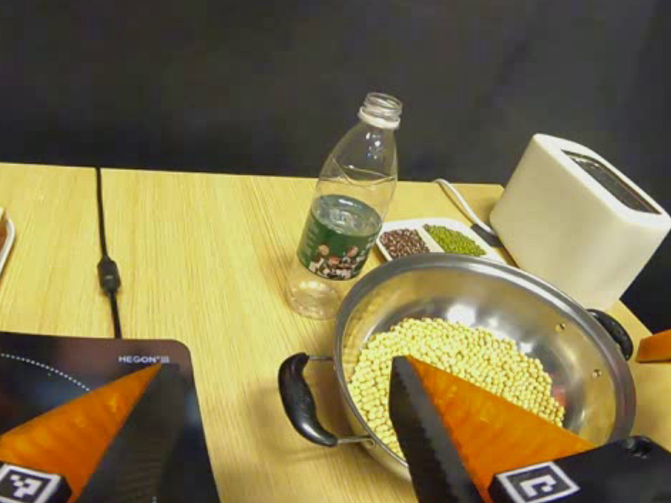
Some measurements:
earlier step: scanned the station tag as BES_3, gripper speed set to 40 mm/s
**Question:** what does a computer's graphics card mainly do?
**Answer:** renders images for the display

**Question:** Estimate the distance between the camera and the point at (466,197).
**Answer:** ~683 mm.

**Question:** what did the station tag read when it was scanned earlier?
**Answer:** the station tag read BES_3.

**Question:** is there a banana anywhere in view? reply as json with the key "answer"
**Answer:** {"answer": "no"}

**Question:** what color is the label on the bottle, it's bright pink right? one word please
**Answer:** green

**Question:** Tell me the distance from the viewpoint to the counter at (247,449).
**Answer:** ~301 mm.

**Question:** Roughly how much farther back than the point at (617,264) is the point at (594,12)?
**Answer:** ~65 mm.

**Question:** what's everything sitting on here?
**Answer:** a light wooden tabletop

**Question:** Please compute the straight-line distance between the counter at (247,449) and the point at (466,197).
**Answer:** ~528 mm.

